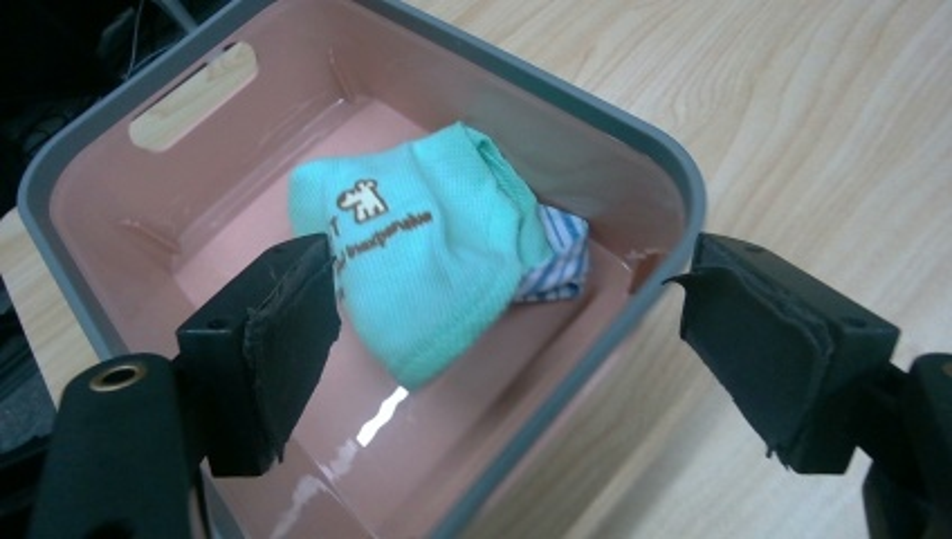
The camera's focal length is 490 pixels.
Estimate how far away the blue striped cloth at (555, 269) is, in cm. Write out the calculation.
True size ≈ 4.3 cm
Edge pixels: (546, 301), (571, 215)
Size in the image = sqrt((571 - 546)^2 + (301 - 215)^2) = 90 px
Distance = focal length * true size / size in the image = 490 * 4.3 / 90 = 23.4 cm
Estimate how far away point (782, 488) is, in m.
0.193
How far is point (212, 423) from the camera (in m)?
0.069
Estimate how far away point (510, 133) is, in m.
0.245
